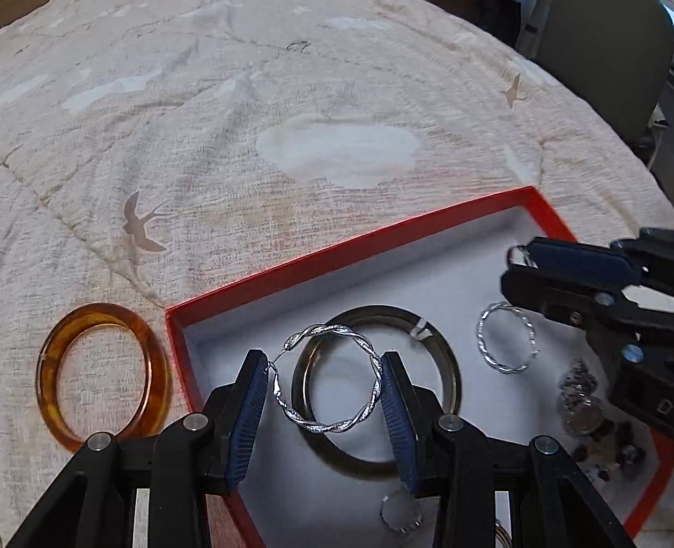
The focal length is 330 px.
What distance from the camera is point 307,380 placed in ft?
0.437

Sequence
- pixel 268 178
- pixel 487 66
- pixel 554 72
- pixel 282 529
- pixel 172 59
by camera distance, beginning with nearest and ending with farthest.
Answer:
pixel 282 529 → pixel 268 178 → pixel 172 59 → pixel 487 66 → pixel 554 72

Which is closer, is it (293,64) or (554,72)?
(293,64)

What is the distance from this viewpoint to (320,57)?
0.306 m

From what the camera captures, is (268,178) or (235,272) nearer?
(235,272)

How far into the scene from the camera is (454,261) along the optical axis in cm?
17.5

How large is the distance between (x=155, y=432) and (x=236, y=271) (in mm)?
85

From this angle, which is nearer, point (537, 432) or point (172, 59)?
point (537, 432)

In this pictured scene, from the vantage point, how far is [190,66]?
0.901 feet

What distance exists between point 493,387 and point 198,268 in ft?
0.515

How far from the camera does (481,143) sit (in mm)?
232

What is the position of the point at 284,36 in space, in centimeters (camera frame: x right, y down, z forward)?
(-6.4, -30.7, 34.3)

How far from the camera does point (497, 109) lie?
0.894 feet

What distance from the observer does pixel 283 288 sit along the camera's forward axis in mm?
129

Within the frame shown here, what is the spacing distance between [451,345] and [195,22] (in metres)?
0.550

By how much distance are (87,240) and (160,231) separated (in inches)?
1.99

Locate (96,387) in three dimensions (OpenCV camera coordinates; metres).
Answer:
(-0.110, 0.052, 0.116)

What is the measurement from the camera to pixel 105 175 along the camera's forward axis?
17.9 cm

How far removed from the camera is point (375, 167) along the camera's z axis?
0.661 ft

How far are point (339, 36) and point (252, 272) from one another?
366 mm

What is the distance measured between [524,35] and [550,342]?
5.625ft

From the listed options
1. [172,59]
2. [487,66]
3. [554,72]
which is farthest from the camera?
[554,72]

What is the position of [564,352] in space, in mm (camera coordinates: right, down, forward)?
(133, 45, 156)
